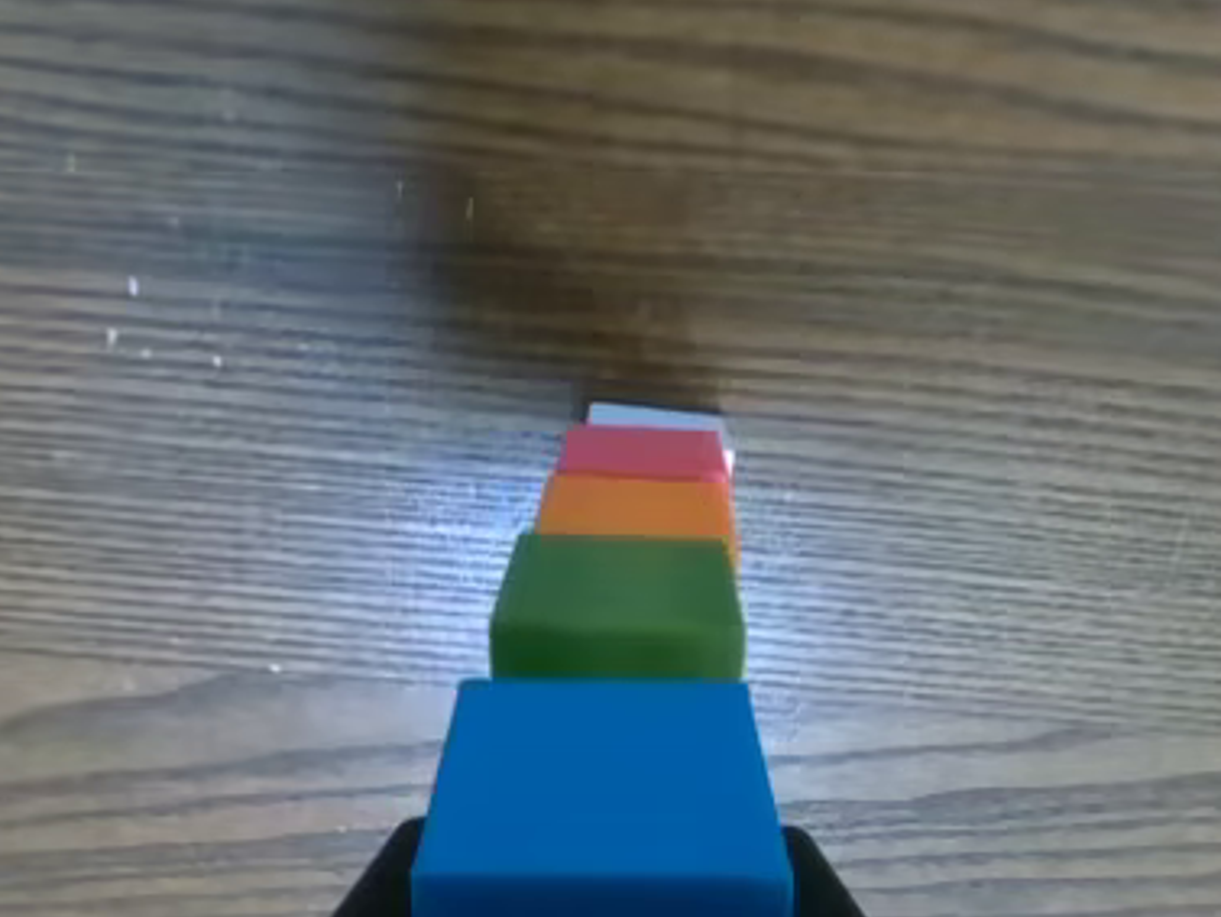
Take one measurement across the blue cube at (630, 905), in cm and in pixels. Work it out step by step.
Physical span ≈ 2.7 cm
Edges: (412, 905), (791, 905)
Apparent span = 791 − 412 = 379 px
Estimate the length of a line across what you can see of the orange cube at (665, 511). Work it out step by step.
Physical span ≈ 2.5 cm
Edges: (544, 493), (733, 522)
Apparent span = √((733 − 544)² + (522 − 493)²) = 191 px
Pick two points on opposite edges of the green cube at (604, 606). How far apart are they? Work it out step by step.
Physical span ≈ 2.5 cm
Edges: (497, 605), (740, 609)
Apparent span = √((740 − 497)² + (609 − 605)²) = 243 px
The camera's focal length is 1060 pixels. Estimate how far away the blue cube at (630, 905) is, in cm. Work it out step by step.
Depth = focal length × physical span ÷ apparent span = 1060 × 2.7 ÷ 379 = 7.6 cm
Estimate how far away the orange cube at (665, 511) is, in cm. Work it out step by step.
Depth = focal length × physical span ÷ apparent span = 1060 × 2.5 ÷ 191 = 13.9 cm
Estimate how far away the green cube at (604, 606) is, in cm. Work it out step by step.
Depth = focal length × physical span ÷ apparent span = 1060 × 2.5 ÷ 243 = 10.9 cm
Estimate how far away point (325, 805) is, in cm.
23.7
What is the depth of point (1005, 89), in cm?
18.3
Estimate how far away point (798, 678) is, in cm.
22.2
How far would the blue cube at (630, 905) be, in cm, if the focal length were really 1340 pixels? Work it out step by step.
Depth = focal length × physical span ÷ apparent span = 1340 × 2.7 ÷ 379 = 9.5 cm
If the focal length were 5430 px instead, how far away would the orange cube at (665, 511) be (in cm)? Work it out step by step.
Depth = focal length × physical span ÷ apparent span = 5430 × 2.5 ÷ 191 = 71.1 cm
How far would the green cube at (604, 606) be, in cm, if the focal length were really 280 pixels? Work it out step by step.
Depth = focal length × physical span ÷ apparent span = 280 × 2.5 ÷ 243 = 2.9 cm
